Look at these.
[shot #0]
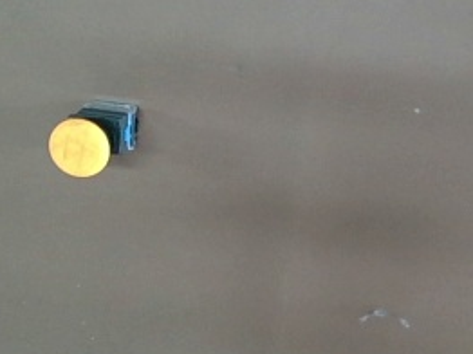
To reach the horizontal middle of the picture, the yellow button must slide right.
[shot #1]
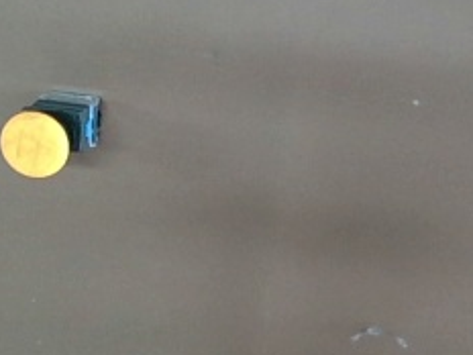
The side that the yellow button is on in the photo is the left.
